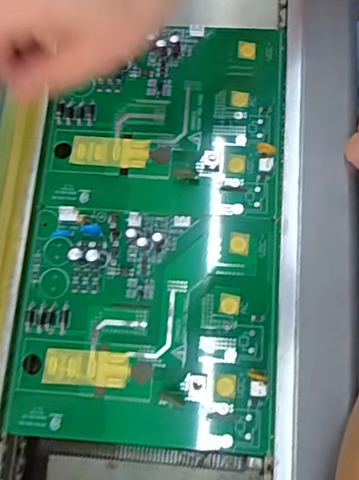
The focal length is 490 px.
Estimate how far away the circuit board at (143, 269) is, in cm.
32.0
